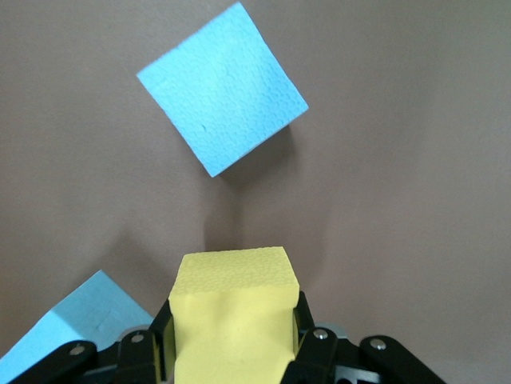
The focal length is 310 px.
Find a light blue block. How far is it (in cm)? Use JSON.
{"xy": [220, 86], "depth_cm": 14.5}
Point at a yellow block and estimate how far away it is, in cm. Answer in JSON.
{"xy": [233, 299], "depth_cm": 12.8}
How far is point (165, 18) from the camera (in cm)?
19.5
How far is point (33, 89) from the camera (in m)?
0.19
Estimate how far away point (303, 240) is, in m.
0.22
